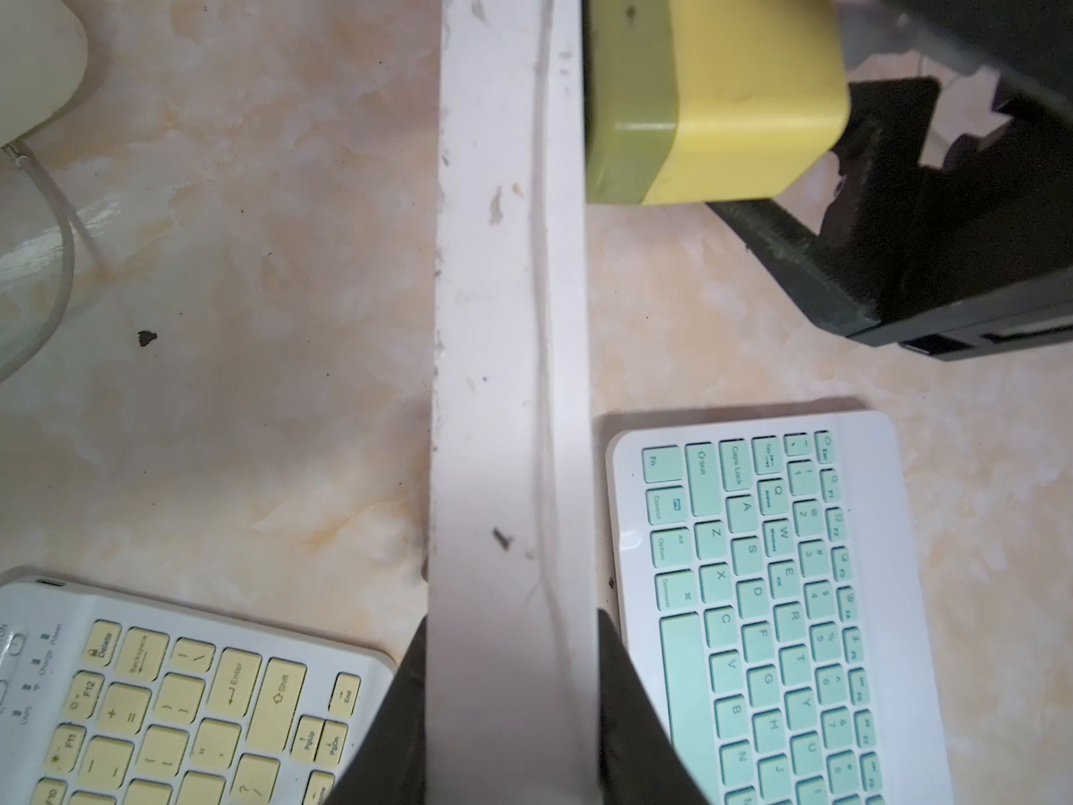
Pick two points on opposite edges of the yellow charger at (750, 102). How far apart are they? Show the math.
True size ≈ 4.3 cm
Edges: (585, 102), (849, 102)
Size in pixels = 849 − 585 = 264 px
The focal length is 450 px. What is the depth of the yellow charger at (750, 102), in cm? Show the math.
Distance = focal length × true size ÷ size in pixels = 450 × 4.3 ÷ 264 = 7.3 cm
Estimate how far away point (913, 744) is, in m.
0.204
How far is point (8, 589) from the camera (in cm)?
16.0
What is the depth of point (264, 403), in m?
0.182
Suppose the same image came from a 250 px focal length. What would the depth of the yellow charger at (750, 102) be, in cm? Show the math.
Distance = focal length × true size ÷ size in pixels = 250 × 4.3 ÷ 264 = 4.1 cm
